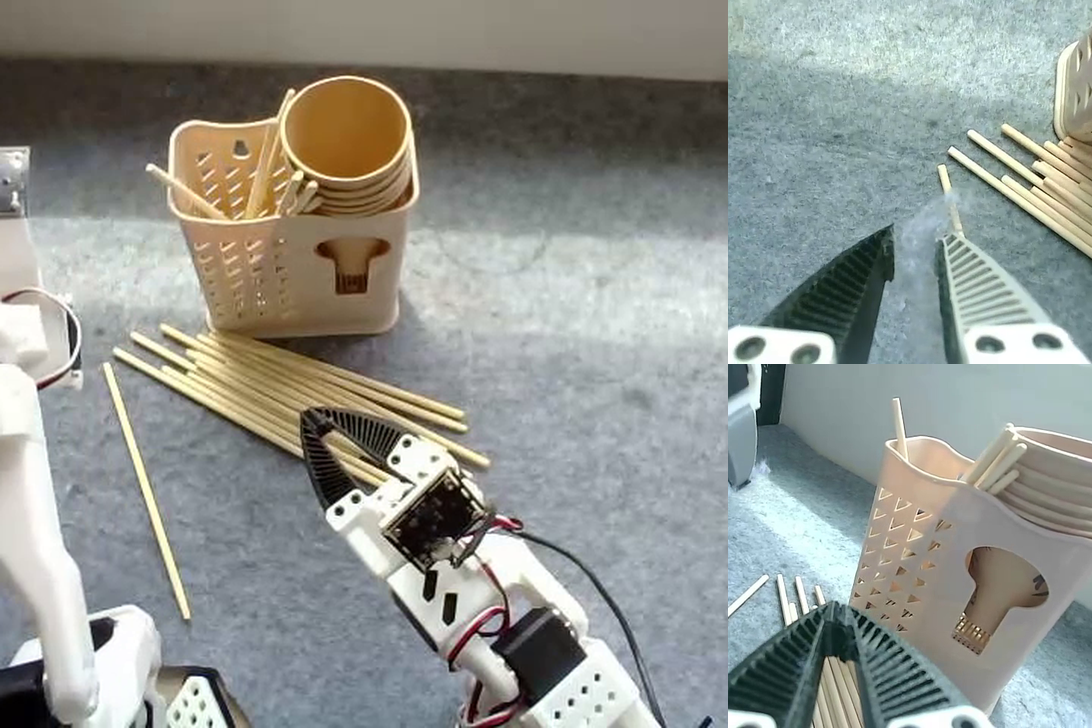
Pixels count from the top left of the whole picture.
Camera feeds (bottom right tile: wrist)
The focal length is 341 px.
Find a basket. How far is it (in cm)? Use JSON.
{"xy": [937, 561], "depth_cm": 22.5}
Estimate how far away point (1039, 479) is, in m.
0.173
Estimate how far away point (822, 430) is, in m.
0.676
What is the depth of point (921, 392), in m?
0.513
